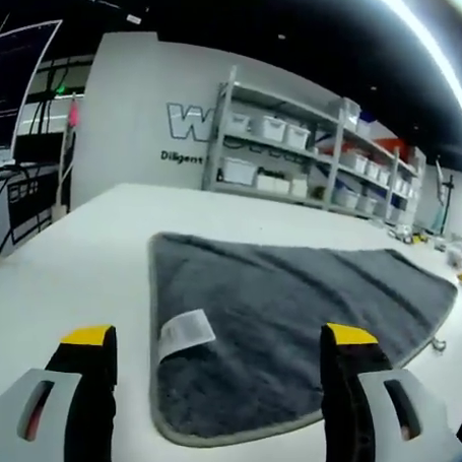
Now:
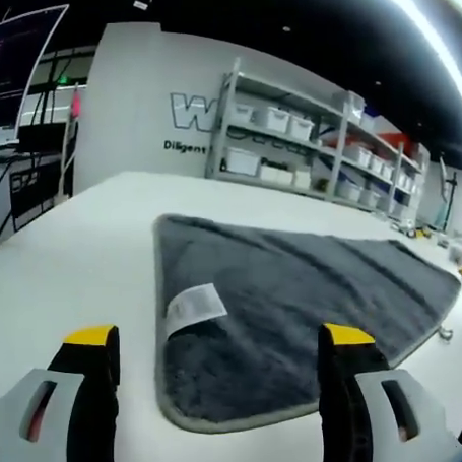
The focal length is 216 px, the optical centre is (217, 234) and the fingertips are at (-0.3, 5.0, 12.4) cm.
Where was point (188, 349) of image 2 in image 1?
[179, 370]
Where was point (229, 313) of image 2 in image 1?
[218, 337]
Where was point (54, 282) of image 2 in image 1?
[53, 302]
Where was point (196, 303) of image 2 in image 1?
[187, 328]
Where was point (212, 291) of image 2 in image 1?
[203, 317]
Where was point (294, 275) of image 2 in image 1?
[287, 293]
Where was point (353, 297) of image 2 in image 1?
[345, 312]
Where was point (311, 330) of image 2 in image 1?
[299, 349]
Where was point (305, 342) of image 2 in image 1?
[292, 361]
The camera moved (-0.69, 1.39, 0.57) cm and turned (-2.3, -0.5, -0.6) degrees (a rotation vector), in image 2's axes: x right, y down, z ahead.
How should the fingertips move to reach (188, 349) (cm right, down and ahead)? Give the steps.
In image 1: (179, 370)
Lens distortion: too large to triangulate
Depth ~ 12.3 cm
Right of the camera ~ -1.9 cm
Down from the camera ~ 7.3 cm
From the fingertips = (right, down, depth) - fingertips = (-1.9, 7.3, 12.3) - (-0.3, 5.0, 12.4) = (-1.6, 2.3, -0.1) cm
Between the fingers? no
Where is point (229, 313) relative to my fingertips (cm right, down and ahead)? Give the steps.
In image 1: (218, 337)
Lens distortion: too large to triangulate
Depth ~ 17.1 cm
Right of the camera ~ 1.0 cm
Down from the camera ~ 6.5 cm
From the fingertips = (right, down, depth) - fingertips = (1.0, 6.5, 17.1) - (-0.3, 5.0, 12.4) = (1.3, 1.5, 4.7) cm
Between the fingers? no
